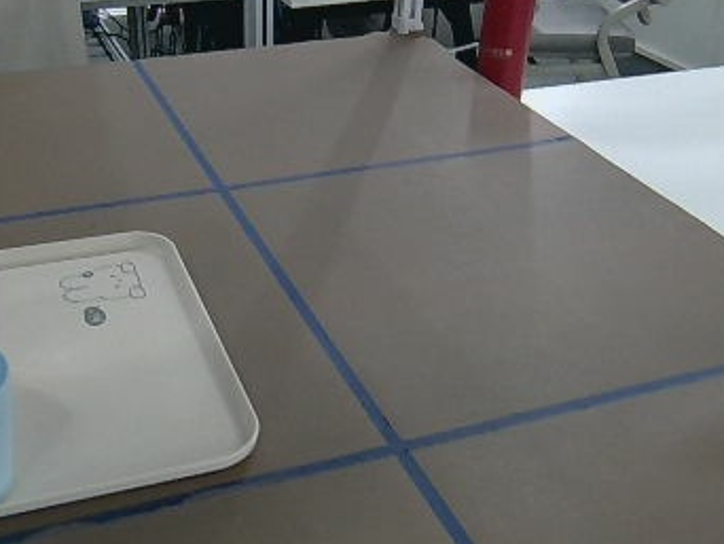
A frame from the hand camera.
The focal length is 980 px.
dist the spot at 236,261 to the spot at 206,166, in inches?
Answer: 7.8 in or so.
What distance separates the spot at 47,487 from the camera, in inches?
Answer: The spot at 47,487 sits about 22.7 in away.
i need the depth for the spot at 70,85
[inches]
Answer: Looks like 46.2 in.
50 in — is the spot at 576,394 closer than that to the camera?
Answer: Yes.
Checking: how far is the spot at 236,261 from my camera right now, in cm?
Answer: Somewhere near 82.4 cm.
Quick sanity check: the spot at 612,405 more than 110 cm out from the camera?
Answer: No.
